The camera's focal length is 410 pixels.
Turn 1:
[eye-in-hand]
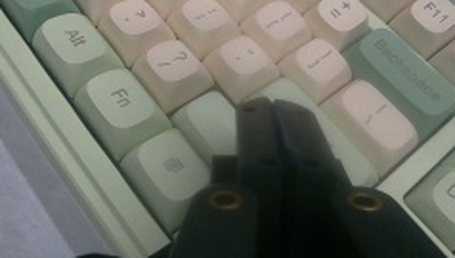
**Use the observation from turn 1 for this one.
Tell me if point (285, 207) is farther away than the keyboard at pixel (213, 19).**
no

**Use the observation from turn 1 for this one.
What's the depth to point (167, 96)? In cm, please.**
around 11.3cm

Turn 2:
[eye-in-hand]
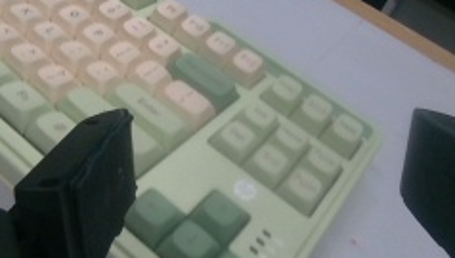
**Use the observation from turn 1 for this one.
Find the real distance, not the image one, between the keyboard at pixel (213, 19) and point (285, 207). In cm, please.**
around 7.0cm

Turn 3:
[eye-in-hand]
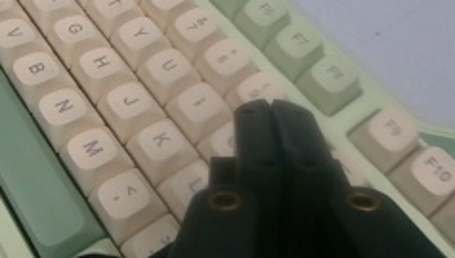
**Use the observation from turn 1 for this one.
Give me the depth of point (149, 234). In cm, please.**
around 10.0cm

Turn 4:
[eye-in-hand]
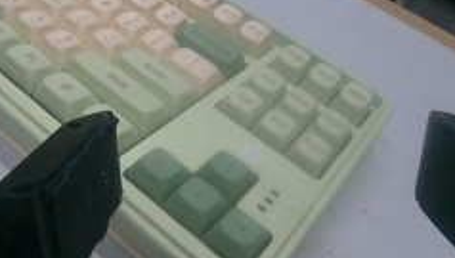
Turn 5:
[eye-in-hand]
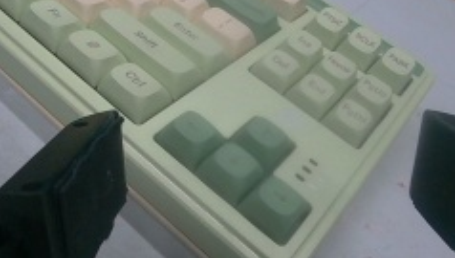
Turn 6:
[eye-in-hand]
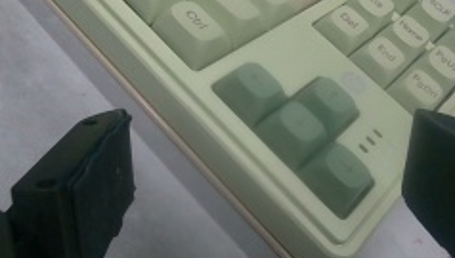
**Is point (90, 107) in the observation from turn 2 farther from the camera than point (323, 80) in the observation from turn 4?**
no

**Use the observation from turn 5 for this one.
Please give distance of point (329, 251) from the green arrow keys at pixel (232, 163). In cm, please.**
around 5.7cm

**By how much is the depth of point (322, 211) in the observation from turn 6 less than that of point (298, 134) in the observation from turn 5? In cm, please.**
4.3cm

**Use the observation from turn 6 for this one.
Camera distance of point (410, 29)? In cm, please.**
around 16.6cm

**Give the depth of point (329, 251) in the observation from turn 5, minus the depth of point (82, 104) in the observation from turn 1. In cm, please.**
4.9cm

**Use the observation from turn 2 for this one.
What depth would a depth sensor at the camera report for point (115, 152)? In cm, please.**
around 8.6cm

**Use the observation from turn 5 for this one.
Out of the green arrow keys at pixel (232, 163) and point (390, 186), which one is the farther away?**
point (390, 186)

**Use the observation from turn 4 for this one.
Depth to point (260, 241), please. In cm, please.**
around 14.5cm

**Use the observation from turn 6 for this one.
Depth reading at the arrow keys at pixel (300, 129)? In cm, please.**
around 12.4cm

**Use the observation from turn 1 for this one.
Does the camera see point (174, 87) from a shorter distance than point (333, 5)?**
yes

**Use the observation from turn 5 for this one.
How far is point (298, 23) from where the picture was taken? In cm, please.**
around 21.0cm

